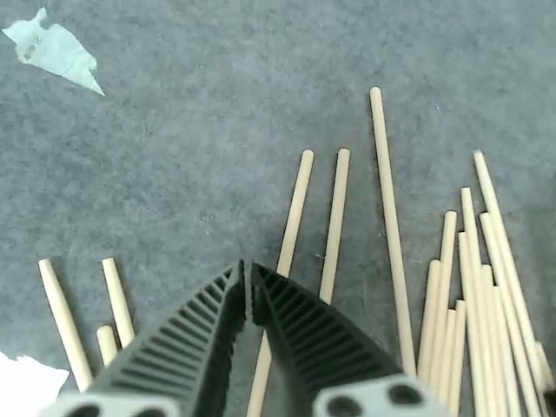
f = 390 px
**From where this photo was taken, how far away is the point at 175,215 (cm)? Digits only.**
17.4

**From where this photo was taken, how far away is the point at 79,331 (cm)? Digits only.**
15.7

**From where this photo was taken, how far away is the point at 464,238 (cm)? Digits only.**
20.7

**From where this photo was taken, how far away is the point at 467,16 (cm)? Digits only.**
23.4

